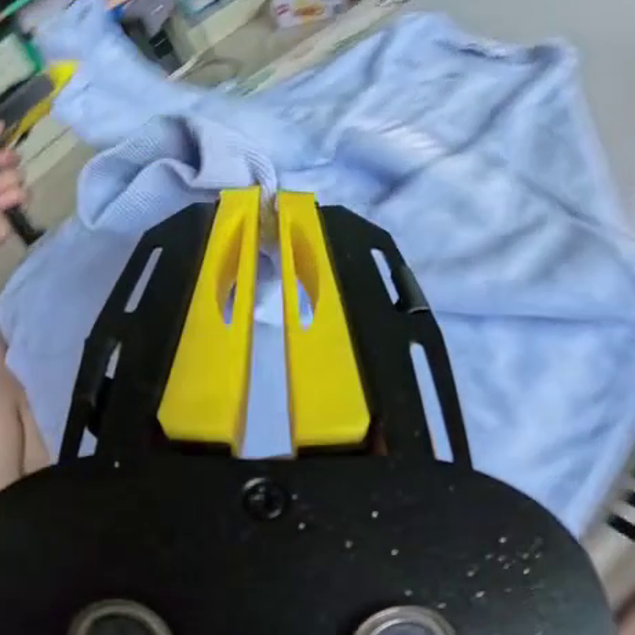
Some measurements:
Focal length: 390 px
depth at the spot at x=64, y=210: 1.297 meters
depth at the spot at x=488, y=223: 0.275 meters
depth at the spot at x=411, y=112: 0.363 meters
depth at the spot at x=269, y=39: 1.464 meters
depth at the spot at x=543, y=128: 0.302 meters
